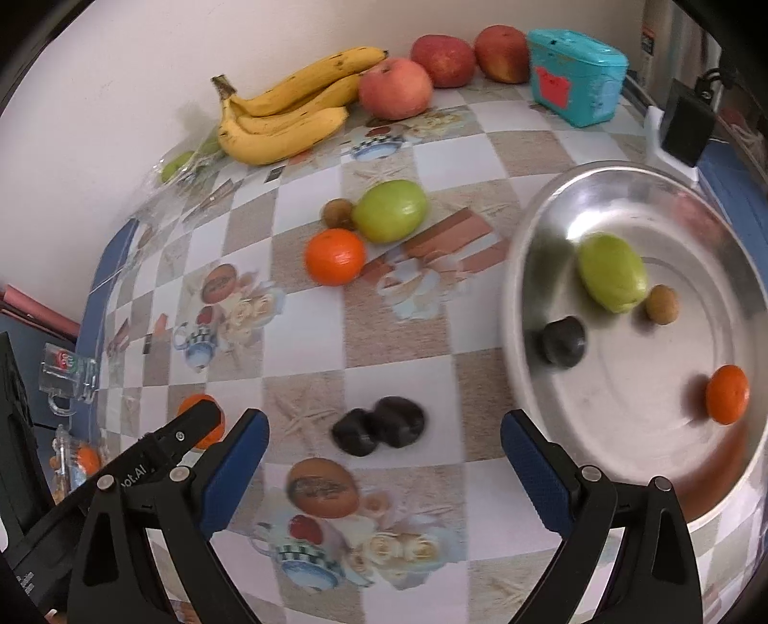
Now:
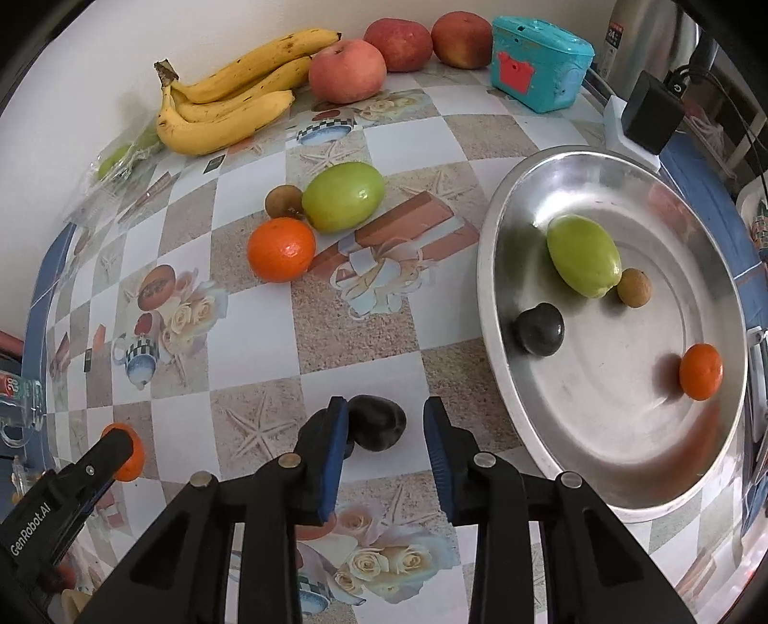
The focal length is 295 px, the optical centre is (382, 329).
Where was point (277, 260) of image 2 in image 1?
[330, 266]
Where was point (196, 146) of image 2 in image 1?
[256, 156]
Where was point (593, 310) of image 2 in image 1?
[621, 326]
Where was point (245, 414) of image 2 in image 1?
[291, 400]
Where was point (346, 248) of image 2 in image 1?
[393, 258]
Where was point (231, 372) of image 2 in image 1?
[283, 362]
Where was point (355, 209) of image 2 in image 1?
[400, 223]
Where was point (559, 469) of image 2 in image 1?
hidden
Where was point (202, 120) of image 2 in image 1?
[262, 132]
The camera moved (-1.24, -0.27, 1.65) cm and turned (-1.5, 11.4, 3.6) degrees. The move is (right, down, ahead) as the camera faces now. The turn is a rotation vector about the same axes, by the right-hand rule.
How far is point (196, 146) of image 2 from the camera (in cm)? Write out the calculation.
Same point in image 1: (256, 156)
Lens distortion: too large to triangulate
Estimated depth: about 20.8 cm
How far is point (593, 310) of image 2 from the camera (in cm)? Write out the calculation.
Same point in image 1: (621, 326)
Lens distortion: too large to triangulate
Estimated depth: about 14.1 cm
